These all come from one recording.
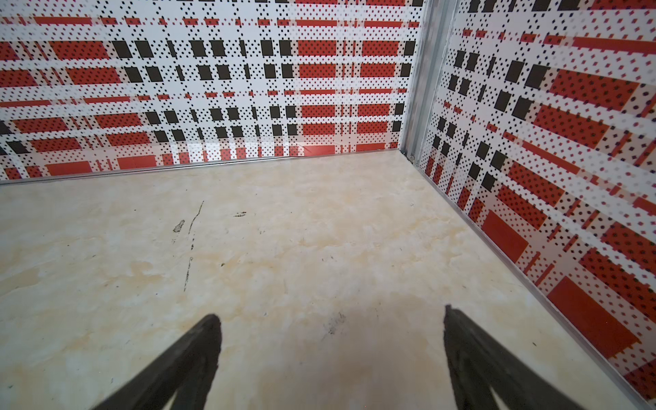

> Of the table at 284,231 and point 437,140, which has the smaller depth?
table at 284,231
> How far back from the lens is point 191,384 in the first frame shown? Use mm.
80
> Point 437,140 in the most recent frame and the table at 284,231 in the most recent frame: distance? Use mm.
341
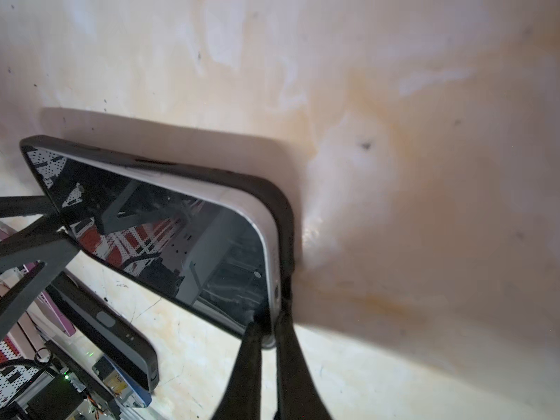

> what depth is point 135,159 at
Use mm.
81
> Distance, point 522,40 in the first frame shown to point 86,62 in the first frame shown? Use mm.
620
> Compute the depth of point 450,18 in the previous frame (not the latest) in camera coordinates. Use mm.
380
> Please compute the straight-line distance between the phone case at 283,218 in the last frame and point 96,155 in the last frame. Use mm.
78
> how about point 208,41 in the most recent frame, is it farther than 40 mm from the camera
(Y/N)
Y
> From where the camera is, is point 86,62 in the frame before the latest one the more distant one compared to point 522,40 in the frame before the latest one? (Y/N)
Y
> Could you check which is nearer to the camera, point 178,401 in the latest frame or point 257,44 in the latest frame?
point 257,44 in the latest frame
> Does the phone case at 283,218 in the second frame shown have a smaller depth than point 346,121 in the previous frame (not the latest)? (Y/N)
Y
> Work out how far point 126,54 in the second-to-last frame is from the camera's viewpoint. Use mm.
361
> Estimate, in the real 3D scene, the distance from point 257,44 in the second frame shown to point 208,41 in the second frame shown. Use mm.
14
